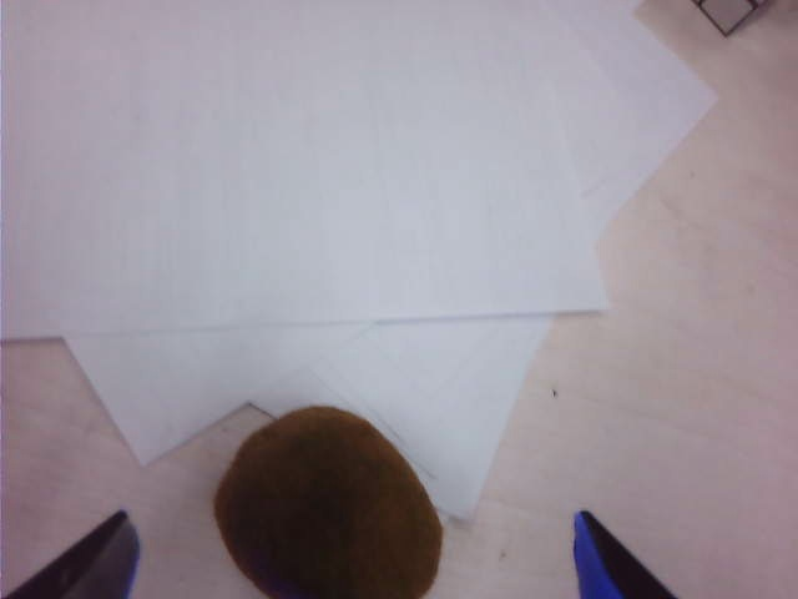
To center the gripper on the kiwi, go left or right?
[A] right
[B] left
[B] left
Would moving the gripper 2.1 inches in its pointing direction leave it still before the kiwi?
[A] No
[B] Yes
[A] No
